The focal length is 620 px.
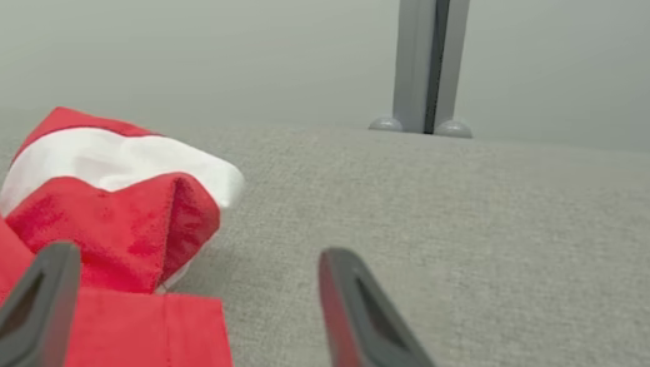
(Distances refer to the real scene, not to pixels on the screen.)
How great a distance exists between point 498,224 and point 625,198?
0.076m

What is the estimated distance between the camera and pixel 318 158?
0.379 meters

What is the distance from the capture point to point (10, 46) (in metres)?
0.798

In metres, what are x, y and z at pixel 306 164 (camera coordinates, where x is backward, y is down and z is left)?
(-0.371, -0.011, 0.012)

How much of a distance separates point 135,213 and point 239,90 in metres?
0.555

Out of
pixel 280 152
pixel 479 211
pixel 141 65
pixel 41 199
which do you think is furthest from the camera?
pixel 141 65

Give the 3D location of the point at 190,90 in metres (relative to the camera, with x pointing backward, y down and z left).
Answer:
(-0.765, -0.118, 0.169)

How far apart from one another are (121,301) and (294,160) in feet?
0.691

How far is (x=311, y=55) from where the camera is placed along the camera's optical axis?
707 mm

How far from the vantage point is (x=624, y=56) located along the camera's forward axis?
0.644 metres

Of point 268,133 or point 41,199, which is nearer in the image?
point 41,199

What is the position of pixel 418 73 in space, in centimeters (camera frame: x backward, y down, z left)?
(-69.6, -11.7, -9.5)

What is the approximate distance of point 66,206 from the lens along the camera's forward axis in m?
0.202

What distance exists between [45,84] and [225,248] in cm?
65.2

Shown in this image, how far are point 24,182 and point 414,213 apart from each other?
18.6cm

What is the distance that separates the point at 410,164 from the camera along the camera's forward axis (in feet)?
1.229

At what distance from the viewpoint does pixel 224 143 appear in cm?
40.1

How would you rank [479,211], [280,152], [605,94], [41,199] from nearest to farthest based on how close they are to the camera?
[41,199] → [479,211] → [280,152] → [605,94]

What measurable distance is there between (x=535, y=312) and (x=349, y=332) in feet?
0.601

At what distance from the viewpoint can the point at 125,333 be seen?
0.530 feet

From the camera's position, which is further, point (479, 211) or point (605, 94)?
point (605, 94)

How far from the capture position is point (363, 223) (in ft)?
1.017
